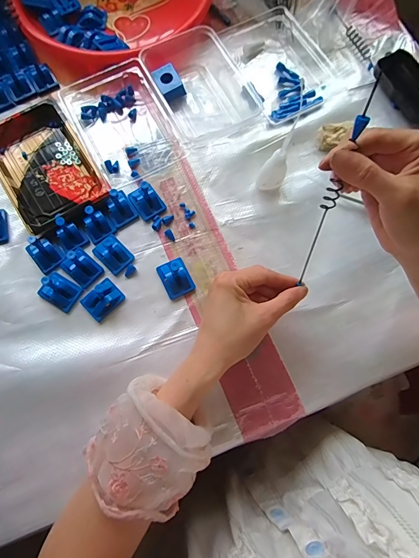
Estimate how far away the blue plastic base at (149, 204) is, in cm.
41.1
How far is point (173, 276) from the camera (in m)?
0.39
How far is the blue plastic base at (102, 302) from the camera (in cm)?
38.9
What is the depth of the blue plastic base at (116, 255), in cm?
40.6
